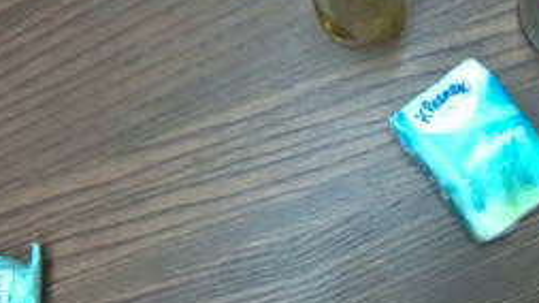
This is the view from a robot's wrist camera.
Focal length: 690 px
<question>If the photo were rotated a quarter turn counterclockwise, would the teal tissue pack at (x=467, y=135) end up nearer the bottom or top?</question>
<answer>Top</answer>
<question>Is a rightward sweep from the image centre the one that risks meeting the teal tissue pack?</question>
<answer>Yes</answer>
